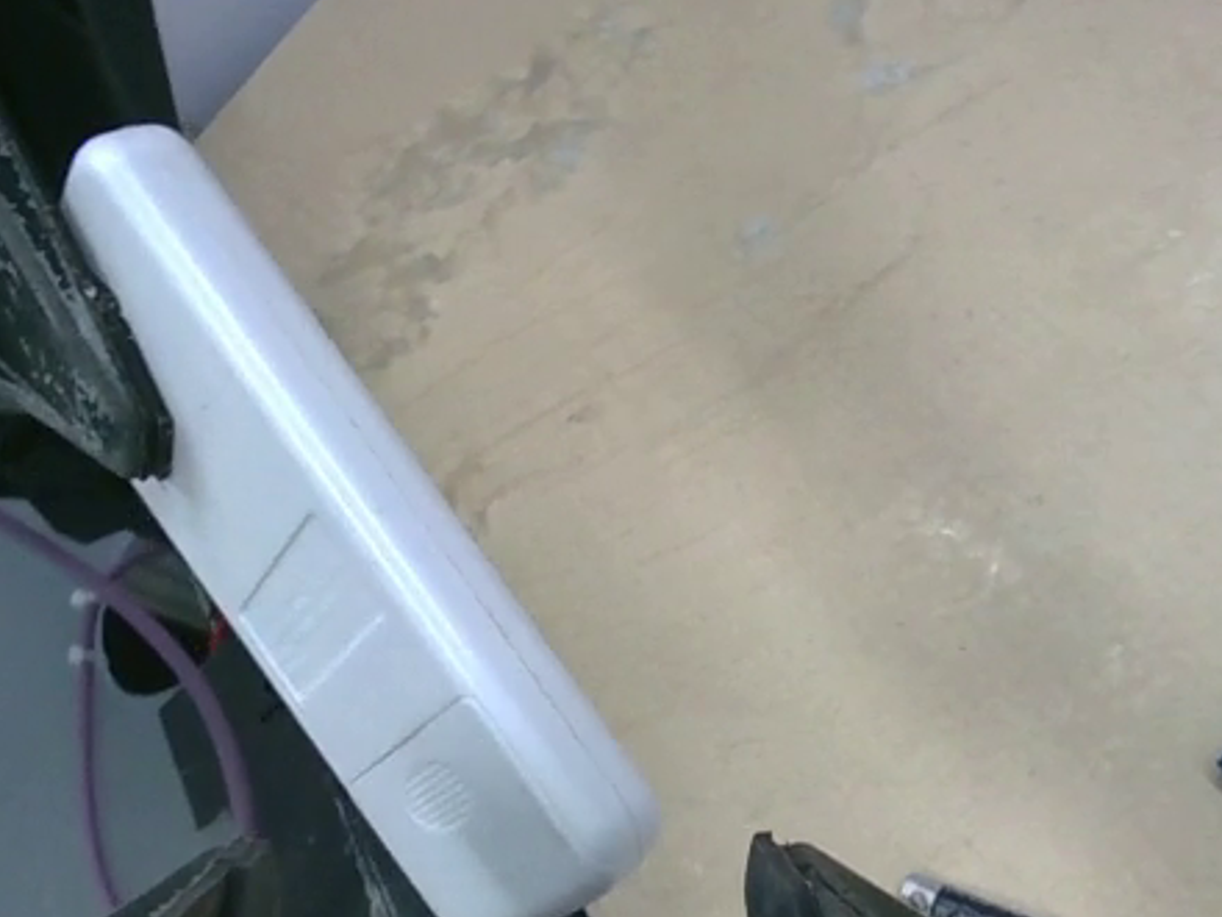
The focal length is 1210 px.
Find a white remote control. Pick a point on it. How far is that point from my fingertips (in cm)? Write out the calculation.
Where the fingertips would meet: at (512, 836), depth ≈ 14.8 cm
White remote control: at (451, 723), depth ≈ 17.3 cm
Forward = object depth − fingertip depth = 17.3 − 14.8 = 2.5 cm
Right of the fingertips ≈ -0.9 cm
Down from the fingertips ≈ -1.2 cm
Distance = √(forward² + right² + down²) = √(2.5² + (-0.9)² + (-1.2)²) = 2.9 cm
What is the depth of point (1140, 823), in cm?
30.5
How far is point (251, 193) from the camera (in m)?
0.62
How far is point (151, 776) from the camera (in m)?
0.52
